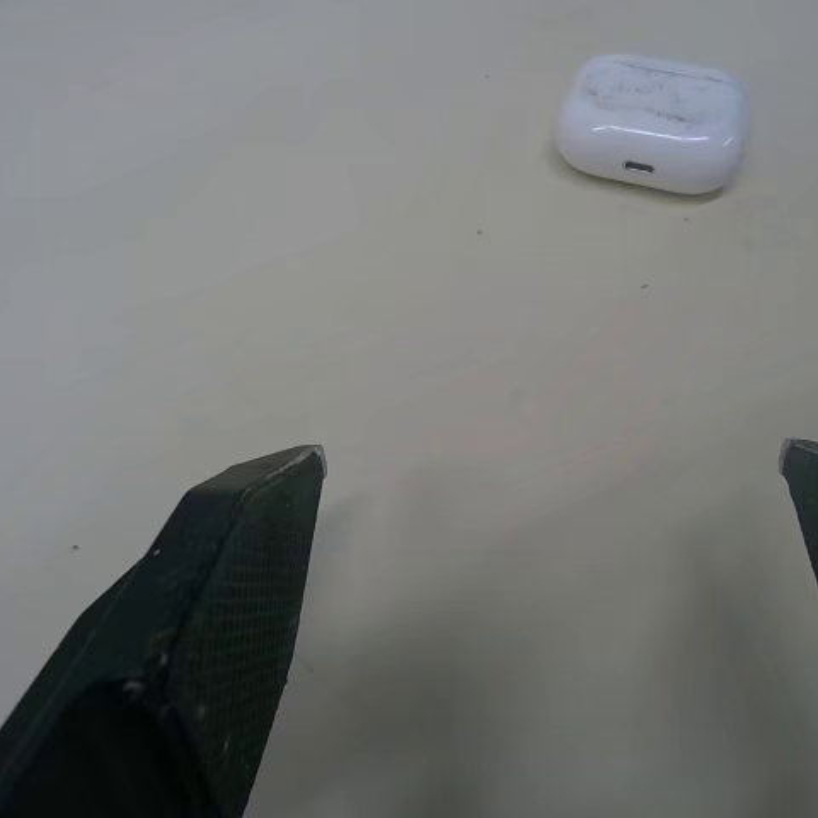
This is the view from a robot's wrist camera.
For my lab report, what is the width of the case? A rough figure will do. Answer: 46 millimetres
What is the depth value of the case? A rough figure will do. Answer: 161 millimetres
